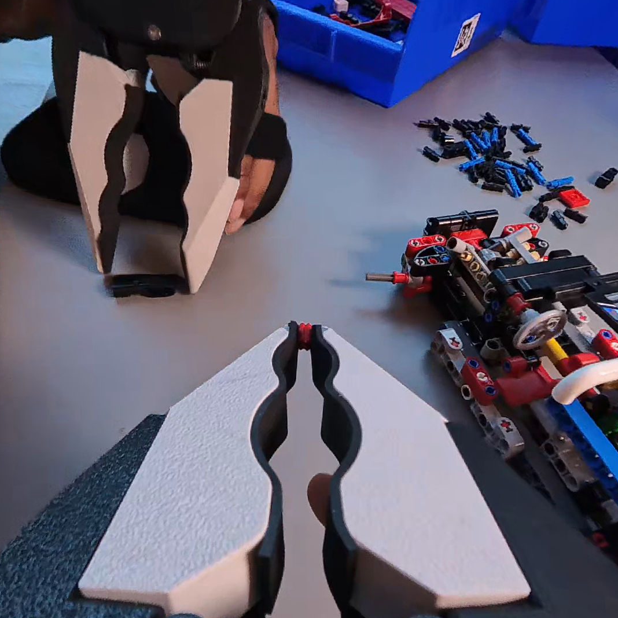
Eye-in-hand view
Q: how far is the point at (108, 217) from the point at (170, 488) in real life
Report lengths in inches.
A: It's about 8.1in.
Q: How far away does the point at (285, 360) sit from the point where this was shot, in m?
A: I'd estimate 0.117m.
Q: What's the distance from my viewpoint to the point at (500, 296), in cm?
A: Estimated at 21.9cm.
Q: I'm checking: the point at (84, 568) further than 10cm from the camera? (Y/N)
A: N
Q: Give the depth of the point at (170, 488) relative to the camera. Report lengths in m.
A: I'd estimate 0.076m.
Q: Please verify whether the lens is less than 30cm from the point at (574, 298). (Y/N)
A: Y
